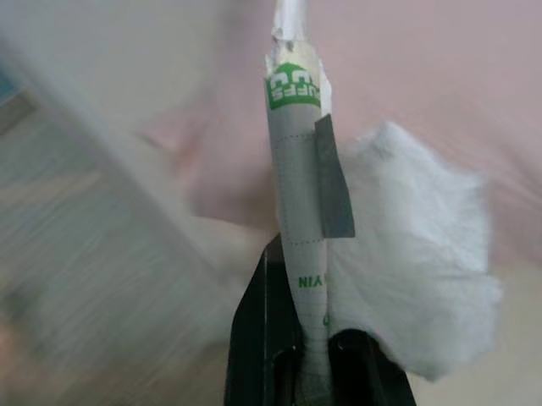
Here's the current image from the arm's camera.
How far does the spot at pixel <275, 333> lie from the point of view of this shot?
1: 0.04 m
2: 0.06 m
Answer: 2
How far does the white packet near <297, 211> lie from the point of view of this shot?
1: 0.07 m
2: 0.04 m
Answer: 1
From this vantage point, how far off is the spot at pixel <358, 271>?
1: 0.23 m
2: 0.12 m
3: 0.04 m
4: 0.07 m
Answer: 4
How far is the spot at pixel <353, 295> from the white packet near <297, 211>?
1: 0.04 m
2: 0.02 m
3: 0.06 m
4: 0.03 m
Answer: 2
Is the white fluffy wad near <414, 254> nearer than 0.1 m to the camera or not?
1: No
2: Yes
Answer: 2
